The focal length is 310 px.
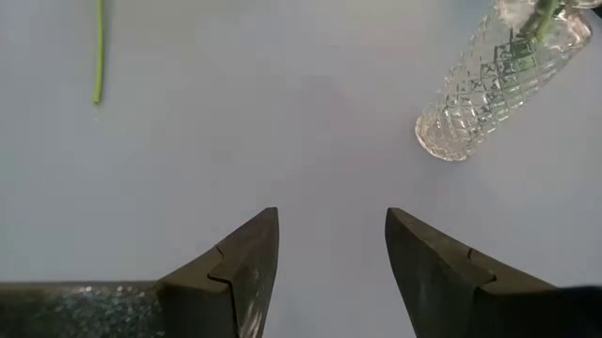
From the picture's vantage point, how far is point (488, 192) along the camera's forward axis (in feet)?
0.824

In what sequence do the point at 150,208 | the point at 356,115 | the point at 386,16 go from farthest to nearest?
the point at 386,16 → the point at 356,115 → the point at 150,208

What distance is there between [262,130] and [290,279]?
123 millimetres

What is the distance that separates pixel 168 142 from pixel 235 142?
0.173 feet

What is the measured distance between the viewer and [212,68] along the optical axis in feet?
0.937

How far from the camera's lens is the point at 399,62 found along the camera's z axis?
0.317 m

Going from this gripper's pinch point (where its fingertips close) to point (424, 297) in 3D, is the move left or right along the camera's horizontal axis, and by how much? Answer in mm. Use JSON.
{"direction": "right", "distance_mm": 20}

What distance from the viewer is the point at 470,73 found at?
20.8cm

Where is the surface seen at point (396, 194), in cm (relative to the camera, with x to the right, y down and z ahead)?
(7.2, 2.0, 24.1)

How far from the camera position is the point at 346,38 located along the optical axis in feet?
1.070

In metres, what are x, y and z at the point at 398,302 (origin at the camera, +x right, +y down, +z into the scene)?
(0.062, 0.089, 0.202)

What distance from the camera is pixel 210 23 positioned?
31.5 cm

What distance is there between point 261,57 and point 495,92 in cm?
20.5

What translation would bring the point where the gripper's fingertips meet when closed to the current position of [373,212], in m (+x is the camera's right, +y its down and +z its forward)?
(0.041, 0.014, 0.123)

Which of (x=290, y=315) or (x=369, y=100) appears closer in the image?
(x=290, y=315)

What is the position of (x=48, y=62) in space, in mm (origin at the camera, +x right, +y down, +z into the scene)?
(-231, -96, 268)

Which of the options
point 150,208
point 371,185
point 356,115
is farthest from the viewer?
point 356,115

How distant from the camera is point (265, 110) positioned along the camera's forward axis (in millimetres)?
268

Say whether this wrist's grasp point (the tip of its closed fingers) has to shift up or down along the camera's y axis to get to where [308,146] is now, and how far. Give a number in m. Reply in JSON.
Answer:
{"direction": "up", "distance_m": 0.038}

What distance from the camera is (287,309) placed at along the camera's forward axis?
19.3 centimetres

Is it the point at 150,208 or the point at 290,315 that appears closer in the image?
the point at 290,315

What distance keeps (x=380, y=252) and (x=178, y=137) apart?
181 mm

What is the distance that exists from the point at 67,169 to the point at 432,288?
257mm

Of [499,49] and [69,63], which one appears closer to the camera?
[499,49]

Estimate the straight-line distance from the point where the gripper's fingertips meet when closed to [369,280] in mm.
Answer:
118

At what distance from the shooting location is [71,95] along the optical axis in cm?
25.4

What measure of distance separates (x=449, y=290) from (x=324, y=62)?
10.83 inches
